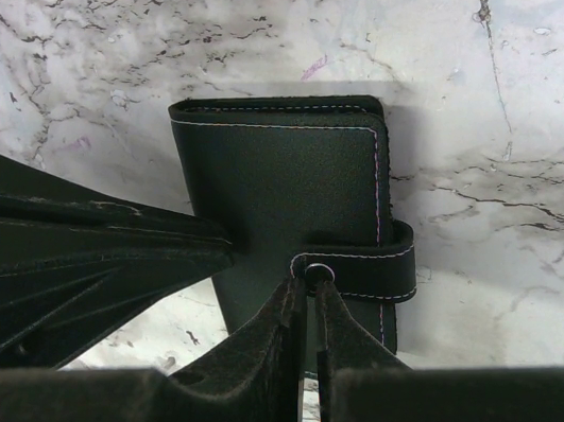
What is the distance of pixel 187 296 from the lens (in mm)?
224

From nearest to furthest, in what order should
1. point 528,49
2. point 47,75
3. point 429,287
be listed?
point 528,49 → point 429,287 → point 47,75

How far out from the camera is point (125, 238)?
143 millimetres

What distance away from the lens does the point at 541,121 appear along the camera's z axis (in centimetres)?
11.7

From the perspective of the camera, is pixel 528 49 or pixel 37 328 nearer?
pixel 528 49

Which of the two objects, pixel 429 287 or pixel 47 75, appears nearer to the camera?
pixel 429 287

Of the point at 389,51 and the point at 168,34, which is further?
the point at 168,34

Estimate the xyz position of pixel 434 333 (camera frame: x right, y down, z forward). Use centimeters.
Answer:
(5.7, 4.6, 16.5)

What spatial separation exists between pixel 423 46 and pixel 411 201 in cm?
4.8

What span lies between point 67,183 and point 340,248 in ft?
0.279

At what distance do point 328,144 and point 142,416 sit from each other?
0.108 metres

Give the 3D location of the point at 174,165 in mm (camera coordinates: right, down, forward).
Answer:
(-41, -17, 186)

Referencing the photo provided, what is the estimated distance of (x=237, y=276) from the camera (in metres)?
0.179

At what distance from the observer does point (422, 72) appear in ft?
0.413

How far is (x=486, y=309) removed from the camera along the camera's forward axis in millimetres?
150

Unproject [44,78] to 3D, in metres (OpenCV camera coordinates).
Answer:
(-0.095, -0.053, 0.197)

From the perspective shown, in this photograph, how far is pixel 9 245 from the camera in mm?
124

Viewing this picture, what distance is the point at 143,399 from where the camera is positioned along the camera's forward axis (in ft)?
0.116

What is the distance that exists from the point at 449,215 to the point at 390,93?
0.042 metres

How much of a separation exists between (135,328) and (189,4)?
0.579 ft

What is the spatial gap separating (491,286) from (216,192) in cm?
9.9

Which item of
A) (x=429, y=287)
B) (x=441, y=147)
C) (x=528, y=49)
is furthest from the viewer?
(x=429, y=287)

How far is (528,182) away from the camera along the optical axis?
0.125 metres
